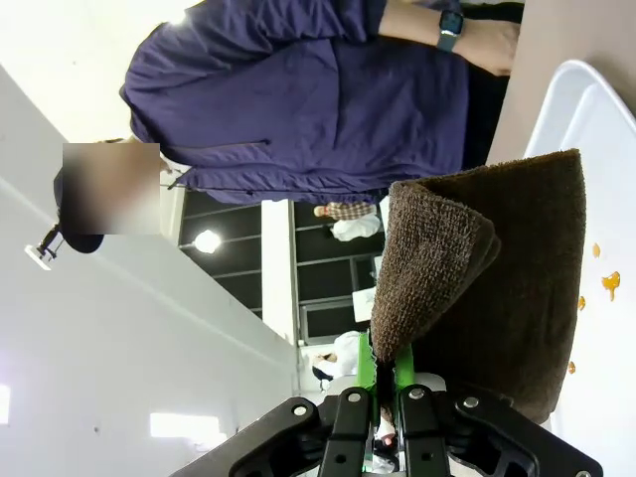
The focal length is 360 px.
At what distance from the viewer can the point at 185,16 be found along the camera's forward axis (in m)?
0.419

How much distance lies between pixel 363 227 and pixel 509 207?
5.329 m

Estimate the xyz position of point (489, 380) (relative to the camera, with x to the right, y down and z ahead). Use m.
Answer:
(0.073, 0.054, 0.131)

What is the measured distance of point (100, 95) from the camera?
2341 millimetres

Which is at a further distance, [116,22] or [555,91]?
[116,22]

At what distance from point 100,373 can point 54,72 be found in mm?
2085

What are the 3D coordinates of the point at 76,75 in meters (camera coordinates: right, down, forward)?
(-1.725, -1.270, 2.025)

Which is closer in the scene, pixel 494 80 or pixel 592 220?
pixel 592 220

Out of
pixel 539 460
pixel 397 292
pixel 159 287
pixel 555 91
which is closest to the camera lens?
pixel 539 460

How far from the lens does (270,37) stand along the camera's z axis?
43.5 centimetres

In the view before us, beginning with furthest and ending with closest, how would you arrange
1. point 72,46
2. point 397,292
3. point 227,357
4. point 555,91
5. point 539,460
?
1. point 227,357
2. point 72,46
3. point 555,91
4. point 397,292
5. point 539,460

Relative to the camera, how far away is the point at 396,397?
10.9 cm

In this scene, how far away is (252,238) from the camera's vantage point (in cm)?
638.1

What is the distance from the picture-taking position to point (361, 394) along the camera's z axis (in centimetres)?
10.0

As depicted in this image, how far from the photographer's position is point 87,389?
1.674m

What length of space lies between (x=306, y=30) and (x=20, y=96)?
6.441ft

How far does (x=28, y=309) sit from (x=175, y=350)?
1427mm

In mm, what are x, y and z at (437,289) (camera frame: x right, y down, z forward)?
(39, 13, 110)

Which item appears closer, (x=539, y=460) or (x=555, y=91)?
(x=539, y=460)

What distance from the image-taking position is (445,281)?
10.8 centimetres

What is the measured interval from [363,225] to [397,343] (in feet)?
17.508

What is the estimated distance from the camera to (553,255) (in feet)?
0.378

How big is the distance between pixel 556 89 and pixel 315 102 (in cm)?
34.8
